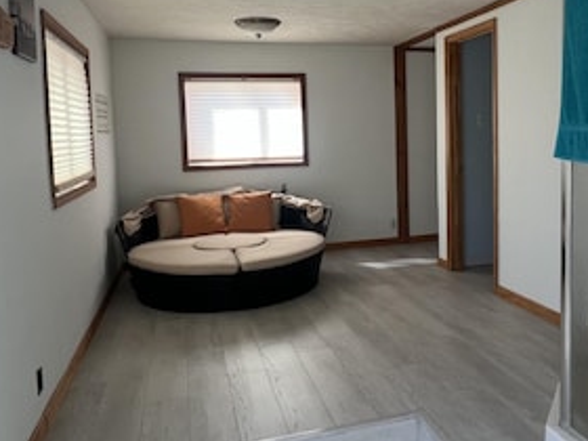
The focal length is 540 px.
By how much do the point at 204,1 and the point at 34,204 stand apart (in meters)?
2.05

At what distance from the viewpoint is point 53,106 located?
309cm

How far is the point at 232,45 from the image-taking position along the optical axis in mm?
5627

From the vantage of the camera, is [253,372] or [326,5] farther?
[326,5]

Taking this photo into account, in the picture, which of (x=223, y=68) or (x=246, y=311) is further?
(x=223, y=68)

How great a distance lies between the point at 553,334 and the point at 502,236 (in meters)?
0.97

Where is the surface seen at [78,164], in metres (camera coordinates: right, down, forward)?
(-1.40, -0.40, 3.81)

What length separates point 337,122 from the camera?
234 inches

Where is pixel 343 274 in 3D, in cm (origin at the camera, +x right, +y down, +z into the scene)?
(49, 47, 508)

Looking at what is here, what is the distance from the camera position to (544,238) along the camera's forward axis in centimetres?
353

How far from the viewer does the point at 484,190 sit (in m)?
5.08

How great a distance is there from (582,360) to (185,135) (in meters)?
4.54

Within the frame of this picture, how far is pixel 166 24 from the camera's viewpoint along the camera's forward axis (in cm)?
471

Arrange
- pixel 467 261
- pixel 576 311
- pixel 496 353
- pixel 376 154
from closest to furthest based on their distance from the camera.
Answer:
pixel 576 311 < pixel 496 353 < pixel 467 261 < pixel 376 154

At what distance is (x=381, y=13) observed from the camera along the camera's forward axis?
429 cm

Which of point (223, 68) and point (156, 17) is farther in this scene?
point (223, 68)

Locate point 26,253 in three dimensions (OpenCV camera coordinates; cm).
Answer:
(-111, 12, 248)

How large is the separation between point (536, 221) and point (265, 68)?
3.32 m

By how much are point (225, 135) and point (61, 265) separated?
2986 millimetres

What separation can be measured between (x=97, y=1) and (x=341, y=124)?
2.81 meters

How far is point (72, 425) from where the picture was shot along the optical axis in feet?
8.75

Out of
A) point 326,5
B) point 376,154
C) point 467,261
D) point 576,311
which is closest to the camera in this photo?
point 576,311

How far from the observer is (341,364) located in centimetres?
311
